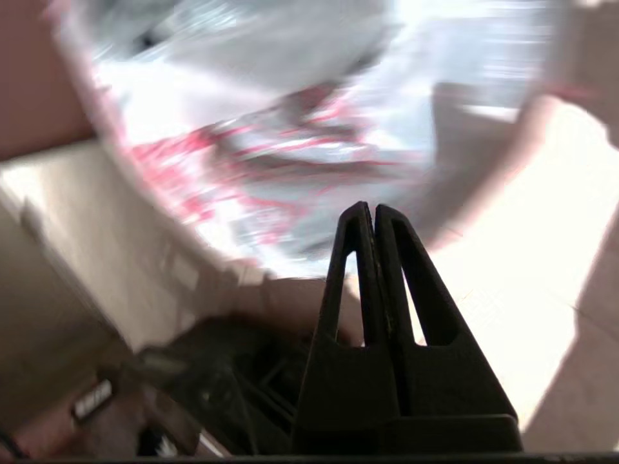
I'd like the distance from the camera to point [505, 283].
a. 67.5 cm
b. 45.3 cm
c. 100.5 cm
b.

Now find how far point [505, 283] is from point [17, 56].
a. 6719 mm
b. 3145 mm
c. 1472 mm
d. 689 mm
d.

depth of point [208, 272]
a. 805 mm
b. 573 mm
a.

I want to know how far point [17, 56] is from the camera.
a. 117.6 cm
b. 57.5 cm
b.

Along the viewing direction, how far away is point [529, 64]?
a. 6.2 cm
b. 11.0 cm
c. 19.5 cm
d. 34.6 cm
d.

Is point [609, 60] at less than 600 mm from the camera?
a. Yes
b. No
a.

